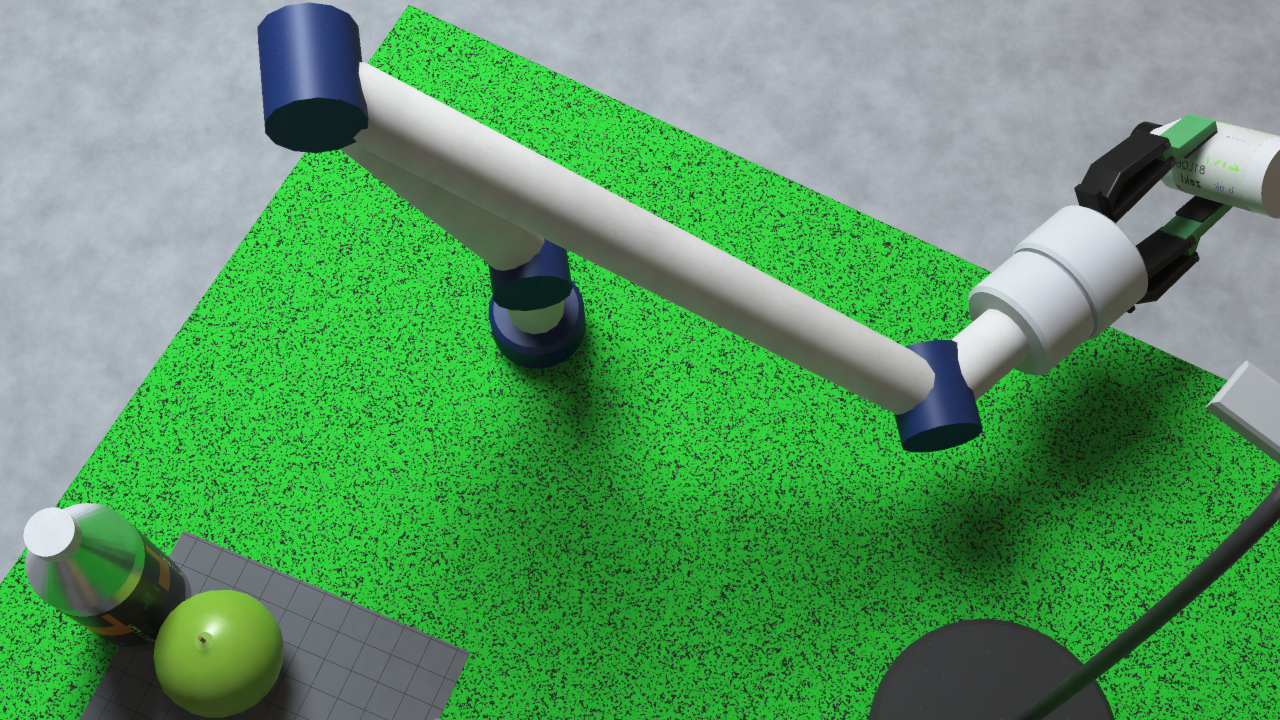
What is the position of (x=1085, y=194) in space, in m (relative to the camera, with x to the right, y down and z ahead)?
(0.296, -0.110, 1.017)

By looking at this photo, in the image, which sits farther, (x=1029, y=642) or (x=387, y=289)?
(x=387, y=289)

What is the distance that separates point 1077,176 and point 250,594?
57.25 inches

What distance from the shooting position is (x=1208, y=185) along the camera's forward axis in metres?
1.05

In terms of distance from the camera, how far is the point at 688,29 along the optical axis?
224.1 cm

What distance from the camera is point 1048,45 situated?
2.23m

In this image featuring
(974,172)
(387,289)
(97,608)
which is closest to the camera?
(97,608)

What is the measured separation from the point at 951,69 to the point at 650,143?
112.3cm

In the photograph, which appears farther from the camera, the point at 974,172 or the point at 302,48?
the point at 974,172

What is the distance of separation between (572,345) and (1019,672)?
1.277 ft

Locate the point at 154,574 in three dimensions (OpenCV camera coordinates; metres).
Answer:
(-0.315, 0.139, 0.992)

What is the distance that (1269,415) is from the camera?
2.239ft

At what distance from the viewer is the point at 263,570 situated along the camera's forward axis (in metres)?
1.08

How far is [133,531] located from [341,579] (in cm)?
16.5

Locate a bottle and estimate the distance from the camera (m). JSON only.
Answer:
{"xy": [1229, 168], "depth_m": 1.029}

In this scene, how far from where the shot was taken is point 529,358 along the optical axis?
111.7cm

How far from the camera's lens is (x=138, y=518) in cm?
109.6

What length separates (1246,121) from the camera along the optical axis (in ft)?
7.14
